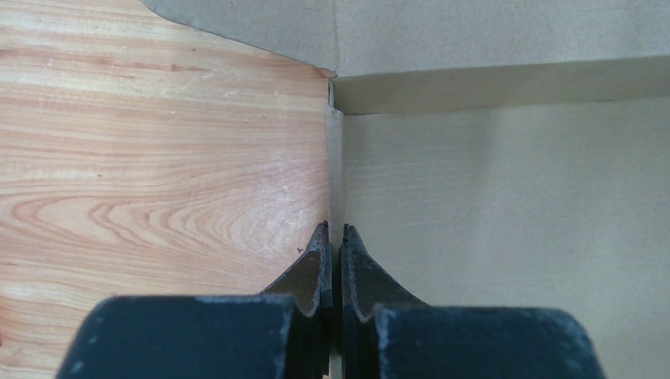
Question: How far off is the spot at 246,104 from whoever took this picture?
Answer: Depth: 7.1 inches.

Question: From where this photo was taken, how far away is the spot at 269,235?
Answer: Depth: 7.3 inches.

Question: Checking: how far is the spot at 587,237 from my camera right now?
Answer: About 7.1 inches.

Question: Where along the depth axis is the spot at 599,102, counting from the camera?
Answer: Roughly 6.8 inches.

Question: i need the depth for the spot at 630,116
Answer: It's about 6.8 inches away.

